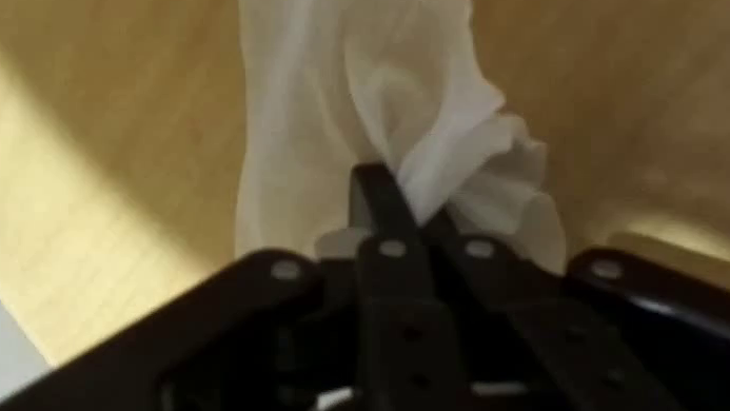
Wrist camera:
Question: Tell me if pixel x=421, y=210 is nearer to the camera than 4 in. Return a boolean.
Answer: False

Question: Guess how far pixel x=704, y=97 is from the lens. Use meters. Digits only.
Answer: 0.141

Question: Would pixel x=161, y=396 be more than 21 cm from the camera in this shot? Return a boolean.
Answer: False

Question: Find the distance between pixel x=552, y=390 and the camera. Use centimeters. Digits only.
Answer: 9.6

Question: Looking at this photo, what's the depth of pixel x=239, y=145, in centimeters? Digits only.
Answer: 21.1

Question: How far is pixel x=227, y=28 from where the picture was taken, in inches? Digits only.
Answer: 7.6

